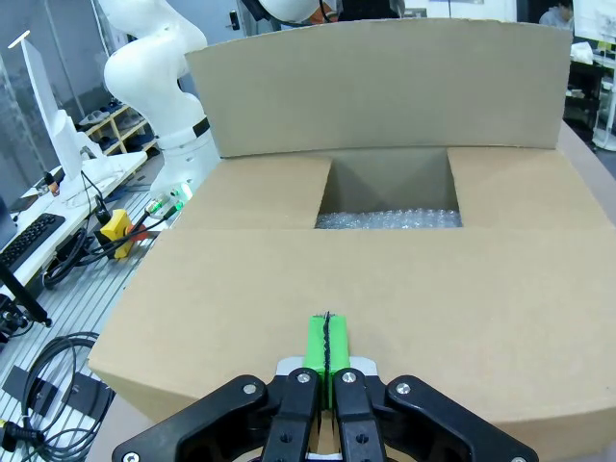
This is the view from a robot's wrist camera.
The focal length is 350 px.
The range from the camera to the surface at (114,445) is 8.9 inches.
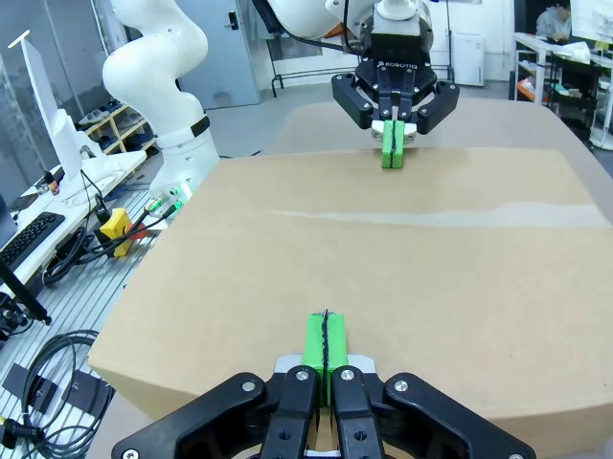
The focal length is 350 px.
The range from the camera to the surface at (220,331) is 6.6 inches.
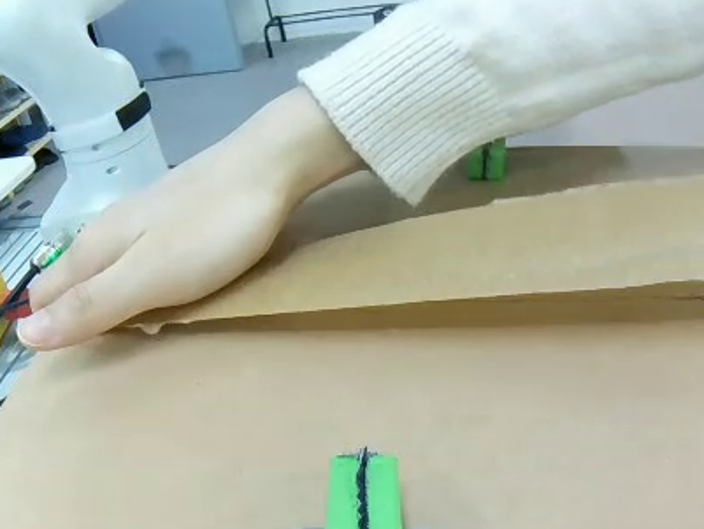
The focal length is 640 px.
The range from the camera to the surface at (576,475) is 5.8 inches.
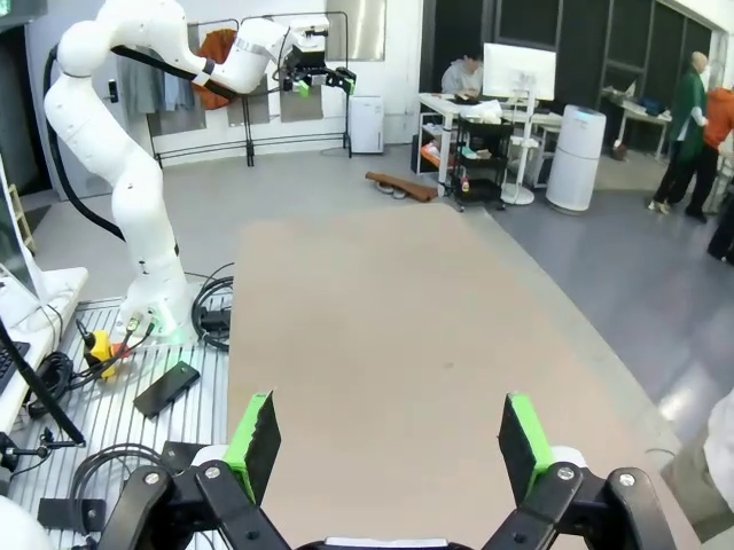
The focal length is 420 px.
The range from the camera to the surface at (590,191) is 119.6 inches.
